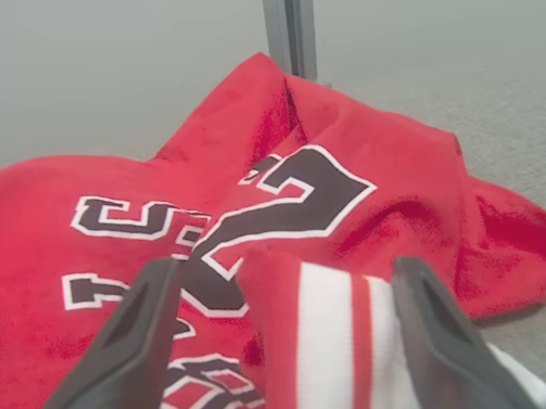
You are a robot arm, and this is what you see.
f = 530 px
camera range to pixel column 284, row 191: 8.3 inches.
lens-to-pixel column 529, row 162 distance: 12.6 inches.
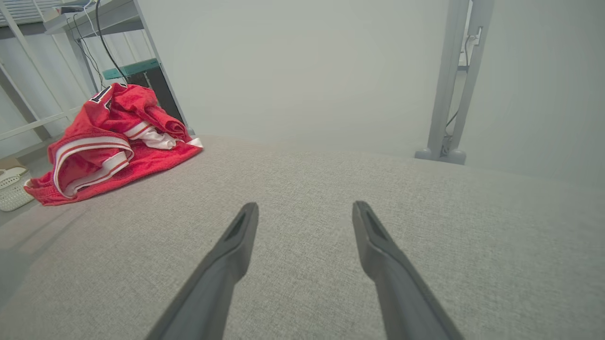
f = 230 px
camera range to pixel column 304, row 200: 10.4 inches.
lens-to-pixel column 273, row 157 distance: 14.9 inches.
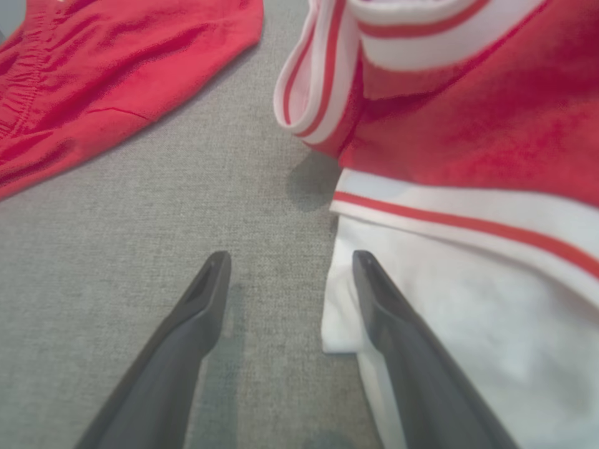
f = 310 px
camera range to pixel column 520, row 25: 2.7 inches.
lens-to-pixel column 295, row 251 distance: 4.9 inches.
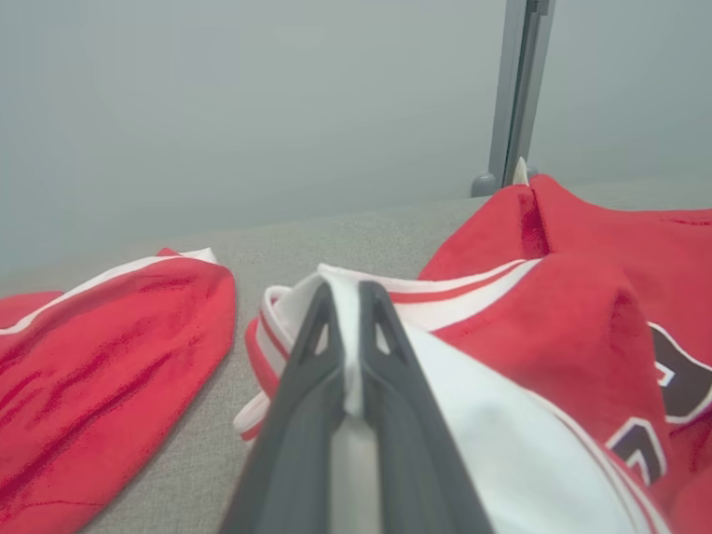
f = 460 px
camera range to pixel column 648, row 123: 29.2 inches.
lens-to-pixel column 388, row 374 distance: 3.0 inches.
